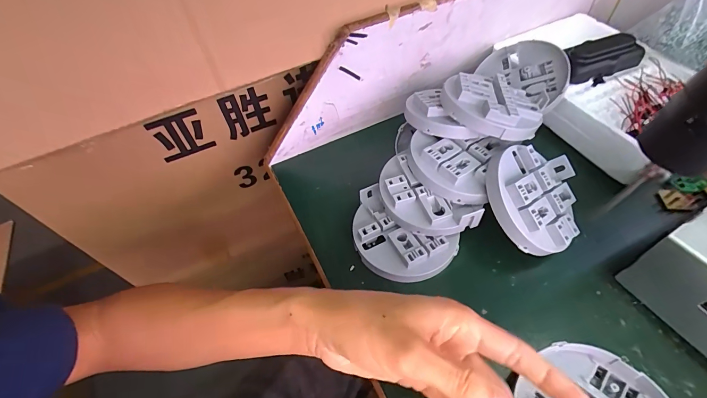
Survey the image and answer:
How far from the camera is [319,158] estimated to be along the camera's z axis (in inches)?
16.88

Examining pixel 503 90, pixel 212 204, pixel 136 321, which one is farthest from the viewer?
pixel 212 204

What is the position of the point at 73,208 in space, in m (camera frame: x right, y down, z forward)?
(-0.357, 0.012, 0.421)

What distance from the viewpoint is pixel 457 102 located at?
32.7cm

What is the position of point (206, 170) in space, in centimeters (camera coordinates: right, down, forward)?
(-20.4, -3.9, 45.9)

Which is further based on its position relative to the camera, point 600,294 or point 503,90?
point 503,90

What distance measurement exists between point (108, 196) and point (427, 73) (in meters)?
0.443

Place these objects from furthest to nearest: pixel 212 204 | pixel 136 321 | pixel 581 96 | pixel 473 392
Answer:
1. pixel 212 204
2. pixel 581 96
3. pixel 136 321
4. pixel 473 392

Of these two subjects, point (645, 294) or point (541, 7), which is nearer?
point (645, 294)

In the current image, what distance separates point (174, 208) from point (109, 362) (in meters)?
0.238

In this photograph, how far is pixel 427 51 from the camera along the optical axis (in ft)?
1.307

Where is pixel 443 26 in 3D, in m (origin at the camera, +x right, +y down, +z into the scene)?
(0.104, -0.200, 0.384)

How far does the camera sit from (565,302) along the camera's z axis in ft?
0.975

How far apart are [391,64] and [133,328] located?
0.361 meters

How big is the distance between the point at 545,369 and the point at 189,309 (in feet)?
0.830

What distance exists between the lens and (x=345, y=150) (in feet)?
1.437

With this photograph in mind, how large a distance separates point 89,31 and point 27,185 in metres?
0.187

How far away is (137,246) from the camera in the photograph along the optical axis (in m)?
0.487

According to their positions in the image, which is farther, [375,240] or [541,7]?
[541,7]

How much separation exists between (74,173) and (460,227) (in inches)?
17.45

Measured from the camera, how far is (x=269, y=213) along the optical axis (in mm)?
553

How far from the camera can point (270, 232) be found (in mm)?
574

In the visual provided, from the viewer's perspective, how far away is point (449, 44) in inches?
16.11
